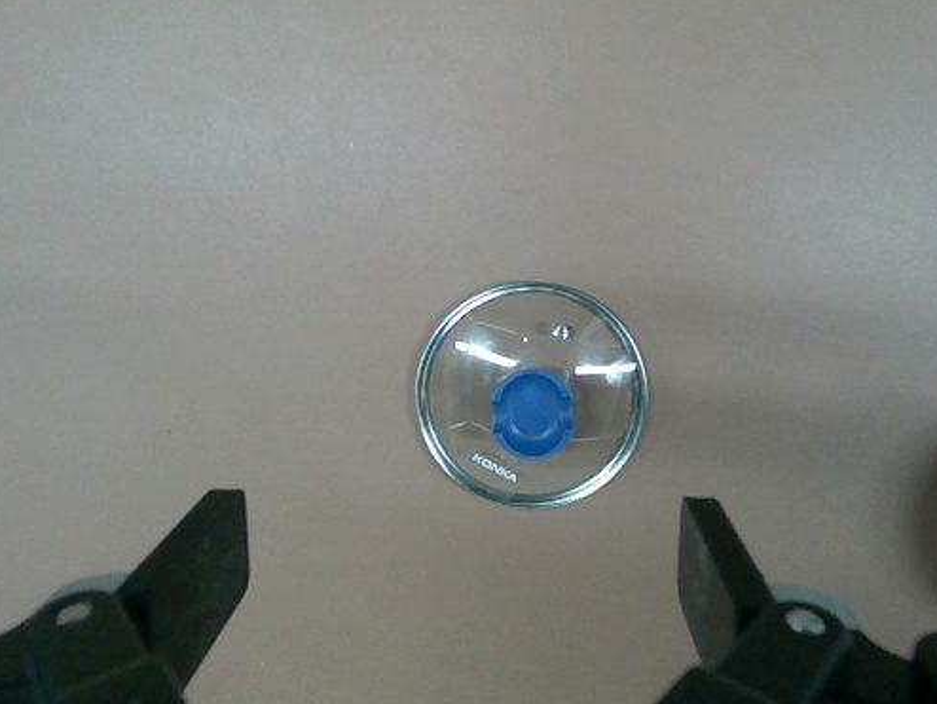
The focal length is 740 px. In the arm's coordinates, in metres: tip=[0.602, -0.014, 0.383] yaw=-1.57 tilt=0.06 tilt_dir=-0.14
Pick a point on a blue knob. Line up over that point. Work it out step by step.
Blue knob: at (532, 403)
Going straight down, the gripper lands at: (494, 329)
Error right in the image ≈ 0.026 m
Error up in the image ≈ -0.045 m
Image right, in the arm's axes = (cos(yaw), sin(yaw)) = (cos(-1.57), sin(-1.57)) = (0.001, -1.000)
Image up, in the arm's axes = (-sin(yaw), cos(yaw)) = (1.000, 0.001)
Move = error right * image right + error up * image up = 0.026 * (0.001, -1.000) + (-0.045) * (1.000, 0.001) = (-0.045, -0.026) m
New position = tip + move = (0.602, -0.014) + (-0.045, -0.026) = (0.557, -0.040) m
Length of the move = sqrt((-0.045)^2 + (-0.026)^2) = 0.052 m
Lined up already (within 0.02 m)? 0.052 >= 0.02, so no
